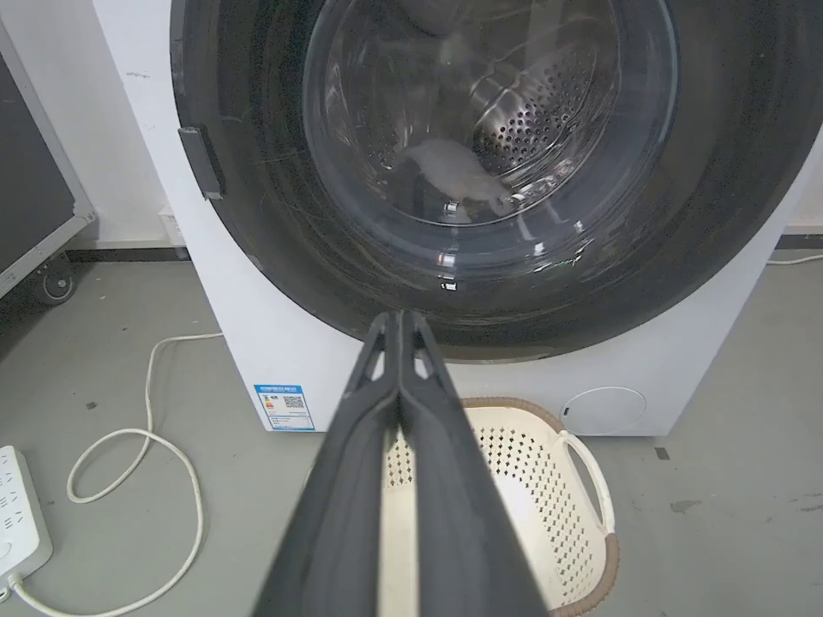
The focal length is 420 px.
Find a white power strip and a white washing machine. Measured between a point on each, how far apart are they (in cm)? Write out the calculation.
White power strip: pixel (2, 528), depth ≈ 56.5 cm
White washing machine: pixel (513, 165), depth ≈ 41.3 cm
Difference across the image ≈ 82.3 cm
Depth difference = 56.5 − 41.3 = 15.2 cm
Total distance = √(difference across the image² + depth difference²) = √(82.3² + 15.2²) = 83.7 cm
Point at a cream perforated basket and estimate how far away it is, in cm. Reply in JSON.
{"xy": [566, 536], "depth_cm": 47.7}
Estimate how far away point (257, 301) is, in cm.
49.0
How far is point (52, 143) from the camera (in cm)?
95.1
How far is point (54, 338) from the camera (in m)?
0.95
